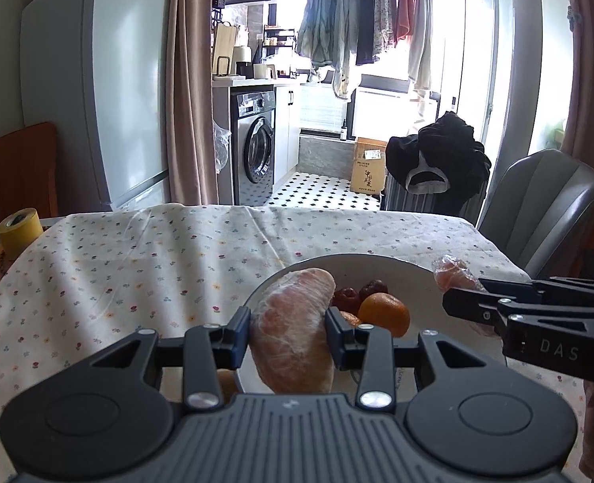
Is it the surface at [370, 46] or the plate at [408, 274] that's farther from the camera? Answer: The surface at [370, 46].
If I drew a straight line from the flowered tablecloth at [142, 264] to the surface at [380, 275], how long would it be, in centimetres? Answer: About 25.6 cm.
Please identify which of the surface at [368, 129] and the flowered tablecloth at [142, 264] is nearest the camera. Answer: The flowered tablecloth at [142, 264].
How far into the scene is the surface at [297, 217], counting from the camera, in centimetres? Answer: About 42.1 cm.
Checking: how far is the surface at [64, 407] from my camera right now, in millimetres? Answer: About 43 mm.
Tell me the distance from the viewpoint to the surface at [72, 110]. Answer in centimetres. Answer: About 64.9 cm.
